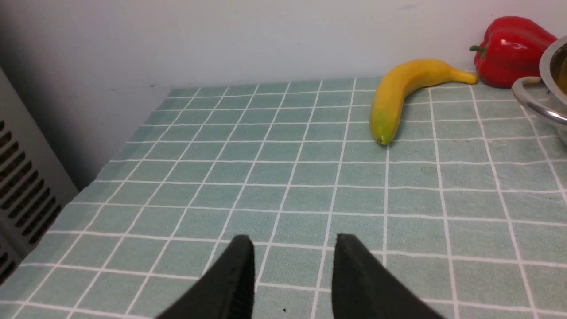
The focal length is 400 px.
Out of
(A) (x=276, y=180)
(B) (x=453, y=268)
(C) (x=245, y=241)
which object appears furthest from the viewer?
(A) (x=276, y=180)

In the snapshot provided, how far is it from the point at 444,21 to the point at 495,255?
31.3cm

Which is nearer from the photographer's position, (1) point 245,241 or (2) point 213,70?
(1) point 245,241

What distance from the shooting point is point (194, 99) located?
1.877 ft

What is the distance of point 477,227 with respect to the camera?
0.315 metres

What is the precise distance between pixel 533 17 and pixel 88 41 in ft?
1.934

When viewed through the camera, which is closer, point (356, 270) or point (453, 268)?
point (356, 270)

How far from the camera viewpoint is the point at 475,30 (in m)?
0.489

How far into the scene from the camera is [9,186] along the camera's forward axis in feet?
1.717

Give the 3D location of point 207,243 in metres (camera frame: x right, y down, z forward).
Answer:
(-0.066, 0.068, 0.345)

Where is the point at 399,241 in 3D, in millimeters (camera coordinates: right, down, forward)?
(90, 61, 315)

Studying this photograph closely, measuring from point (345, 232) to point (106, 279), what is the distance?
0.200m

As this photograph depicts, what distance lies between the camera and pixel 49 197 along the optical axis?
59.1cm

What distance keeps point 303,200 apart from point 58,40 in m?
0.467

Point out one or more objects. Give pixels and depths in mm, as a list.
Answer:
- blue tablecloth [274,173]: 408 mm
- smooth yellow banana [401,95]: 436 mm

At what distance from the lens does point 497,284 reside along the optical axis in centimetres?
27.4

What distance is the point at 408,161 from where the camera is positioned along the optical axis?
390 mm

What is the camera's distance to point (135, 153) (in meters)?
0.478
